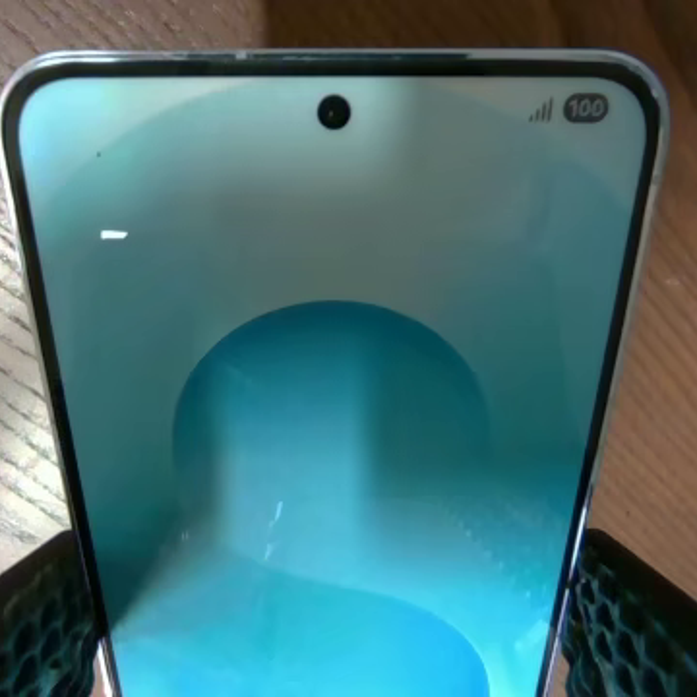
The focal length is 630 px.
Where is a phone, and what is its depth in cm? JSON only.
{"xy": [333, 229], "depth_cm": 6.8}
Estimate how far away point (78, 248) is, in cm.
6.9
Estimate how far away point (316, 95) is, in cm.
6.2
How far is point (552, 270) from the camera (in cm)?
7.0
